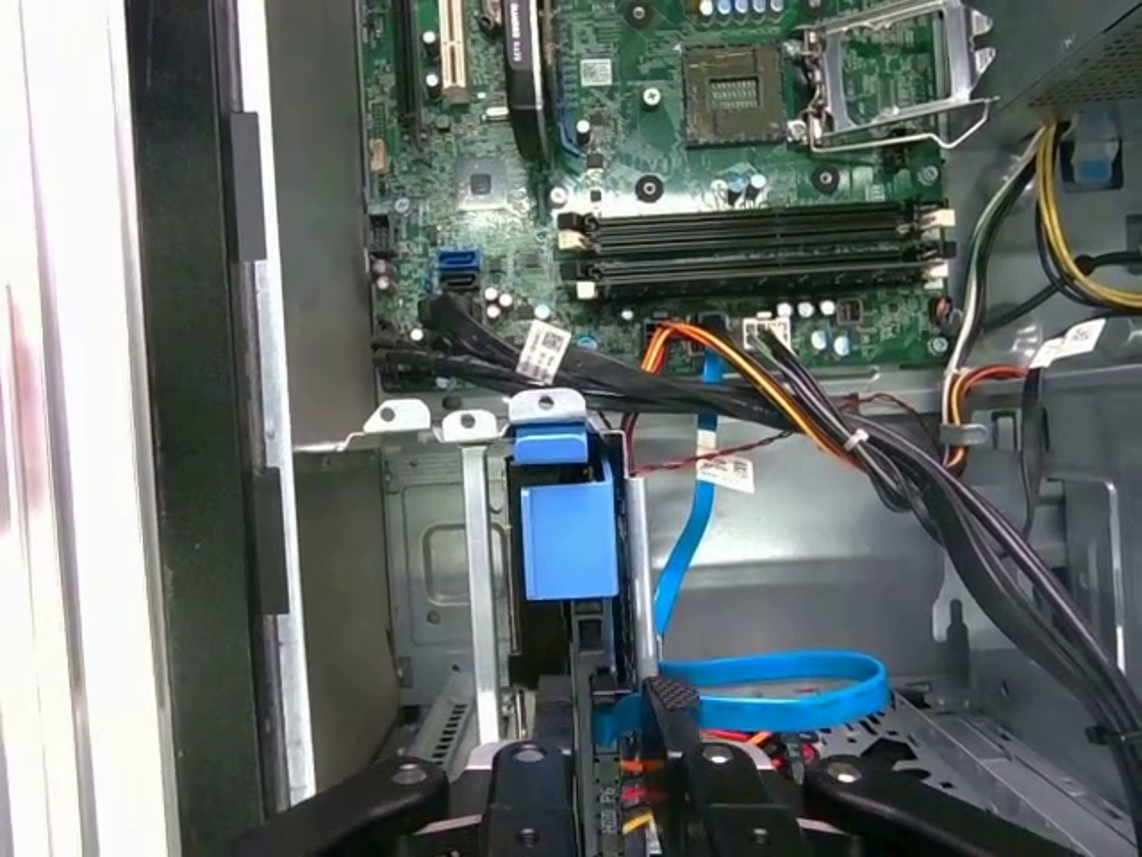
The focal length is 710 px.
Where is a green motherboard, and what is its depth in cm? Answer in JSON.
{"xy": [671, 93], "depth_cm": 30.1}
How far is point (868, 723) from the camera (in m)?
0.297
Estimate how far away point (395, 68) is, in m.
0.298
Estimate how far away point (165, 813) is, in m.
0.147
